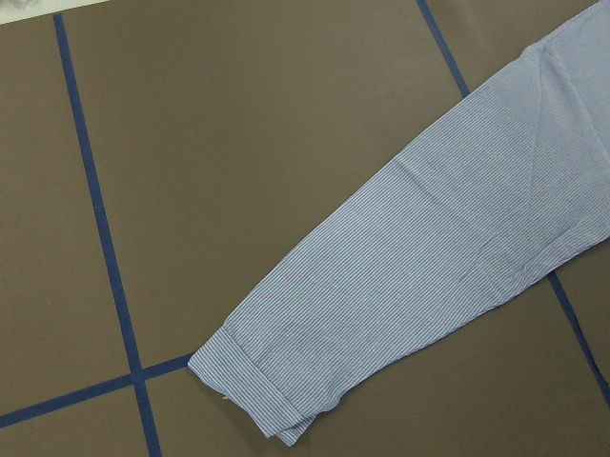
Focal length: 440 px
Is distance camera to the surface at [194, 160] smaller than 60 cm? yes
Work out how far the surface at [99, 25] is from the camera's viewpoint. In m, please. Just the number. 0.478
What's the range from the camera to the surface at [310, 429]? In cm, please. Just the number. 38.3
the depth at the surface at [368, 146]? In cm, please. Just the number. 46.0
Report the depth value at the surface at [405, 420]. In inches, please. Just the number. 15.3
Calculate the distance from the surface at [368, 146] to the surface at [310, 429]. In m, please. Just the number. 0.278
